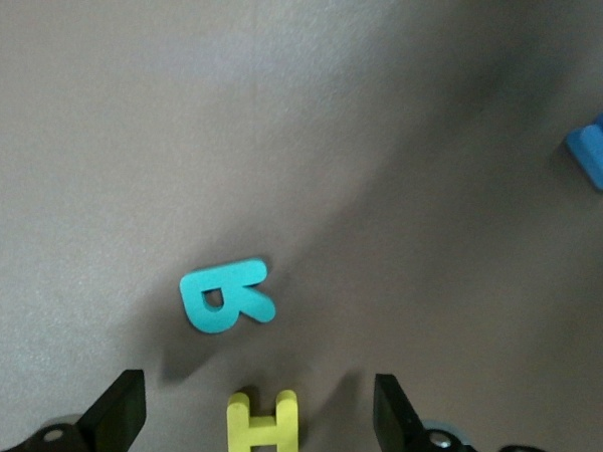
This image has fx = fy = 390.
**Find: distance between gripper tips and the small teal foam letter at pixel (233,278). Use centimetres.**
5cm

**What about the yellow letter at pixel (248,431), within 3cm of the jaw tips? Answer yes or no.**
Yes

